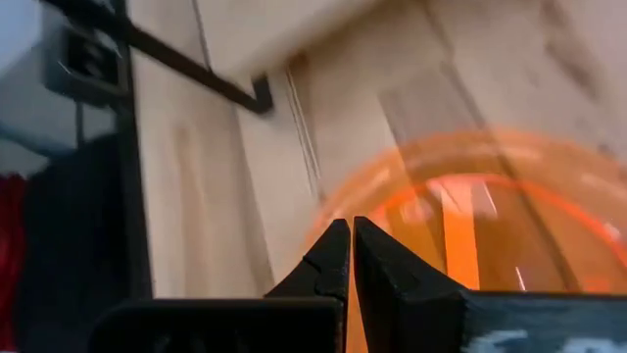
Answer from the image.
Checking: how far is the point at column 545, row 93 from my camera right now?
137 millimetres.
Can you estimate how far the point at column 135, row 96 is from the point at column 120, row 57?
34 millimetres.
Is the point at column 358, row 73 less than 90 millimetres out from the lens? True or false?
False.
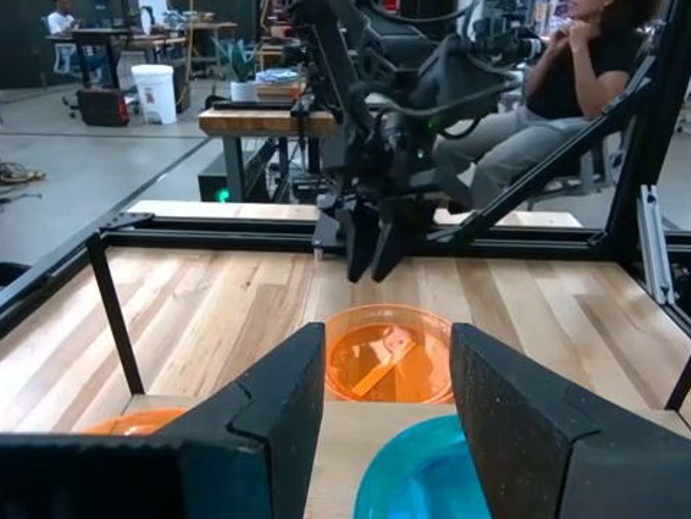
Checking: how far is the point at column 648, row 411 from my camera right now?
352 millimetres.
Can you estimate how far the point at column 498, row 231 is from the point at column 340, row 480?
497 millimetres.
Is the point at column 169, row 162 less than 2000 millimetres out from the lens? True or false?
False.
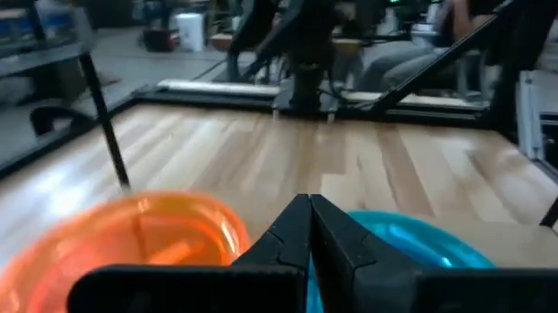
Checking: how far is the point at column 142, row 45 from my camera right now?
4833 millimetres.
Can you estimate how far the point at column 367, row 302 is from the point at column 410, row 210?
329 millimetres.
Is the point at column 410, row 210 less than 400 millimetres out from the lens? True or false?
True.
